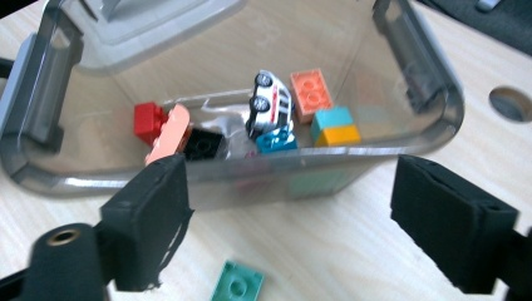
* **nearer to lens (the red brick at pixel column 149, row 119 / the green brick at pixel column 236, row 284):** green brick
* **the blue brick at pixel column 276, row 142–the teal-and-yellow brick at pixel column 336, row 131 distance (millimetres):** 56
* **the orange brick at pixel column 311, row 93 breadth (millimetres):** 35
